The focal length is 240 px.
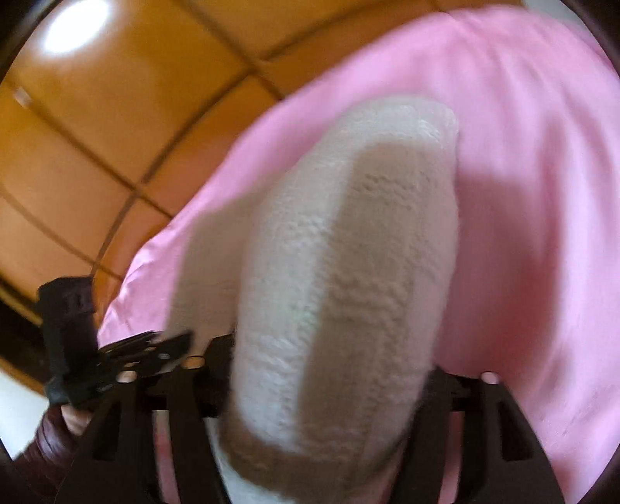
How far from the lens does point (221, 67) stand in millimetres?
295

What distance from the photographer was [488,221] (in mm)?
117

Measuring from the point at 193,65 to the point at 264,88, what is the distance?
140 millimetres

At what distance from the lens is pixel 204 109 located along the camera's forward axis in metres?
0.346

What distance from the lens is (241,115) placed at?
14.75 inches

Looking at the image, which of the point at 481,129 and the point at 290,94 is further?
the point at 290,94

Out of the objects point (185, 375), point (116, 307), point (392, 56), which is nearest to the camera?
point (185, 375)

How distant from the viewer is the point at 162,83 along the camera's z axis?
0.281 m

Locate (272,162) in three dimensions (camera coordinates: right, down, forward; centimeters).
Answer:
(-5.3, -13.3, 32.5)

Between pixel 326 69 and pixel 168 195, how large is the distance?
1.364 ft

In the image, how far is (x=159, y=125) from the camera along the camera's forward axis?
0.340 meters

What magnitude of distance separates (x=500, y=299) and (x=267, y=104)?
440mm

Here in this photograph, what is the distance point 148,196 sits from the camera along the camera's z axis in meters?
0.444

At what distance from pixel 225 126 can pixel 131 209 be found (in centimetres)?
30.7

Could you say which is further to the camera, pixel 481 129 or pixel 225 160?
pixel 225 160

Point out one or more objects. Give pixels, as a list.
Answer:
- pink sheet (543, 193)
- garment (348, 291)

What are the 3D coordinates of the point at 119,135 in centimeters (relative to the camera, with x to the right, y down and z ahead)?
(-37.9, -23.7, 32.0)

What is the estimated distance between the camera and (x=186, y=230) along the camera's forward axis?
1.383ft
